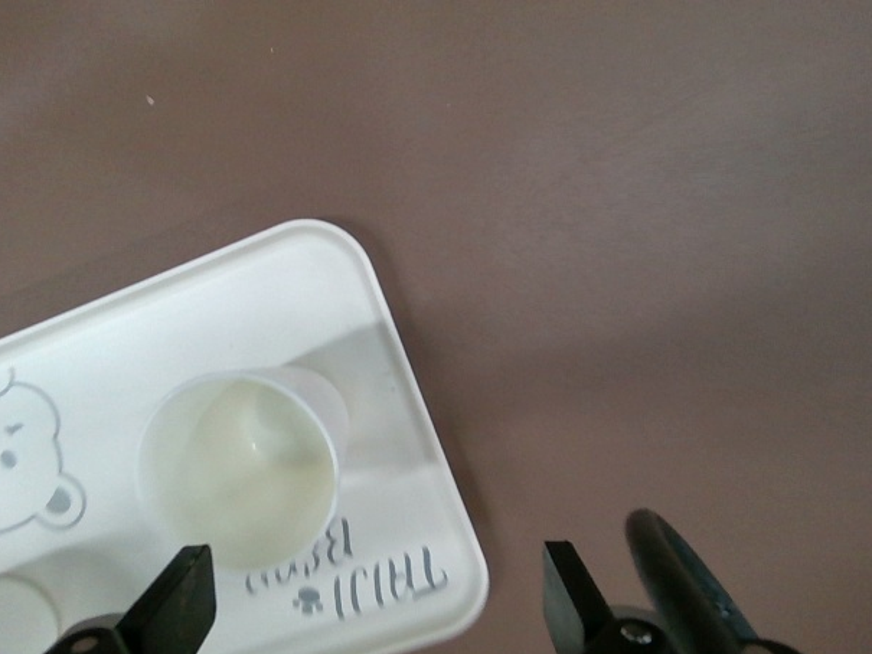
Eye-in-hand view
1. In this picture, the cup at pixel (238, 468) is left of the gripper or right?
left
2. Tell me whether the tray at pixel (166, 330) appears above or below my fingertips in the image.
above
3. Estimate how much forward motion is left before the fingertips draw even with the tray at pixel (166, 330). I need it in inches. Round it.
5 inches
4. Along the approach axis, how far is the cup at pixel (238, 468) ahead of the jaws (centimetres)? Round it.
12 centimetres
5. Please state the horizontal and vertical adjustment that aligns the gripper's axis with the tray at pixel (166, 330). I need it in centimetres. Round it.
left by 11 centimetres; up by 5 centimetres
